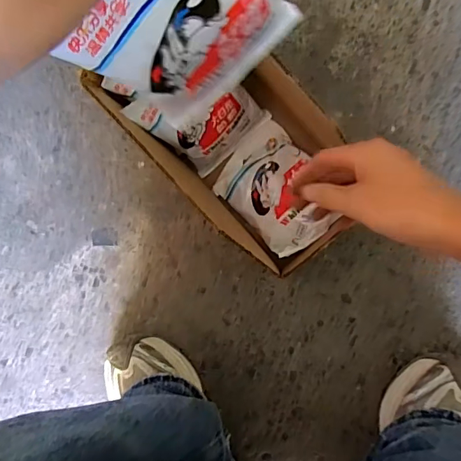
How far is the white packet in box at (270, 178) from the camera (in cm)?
55.1
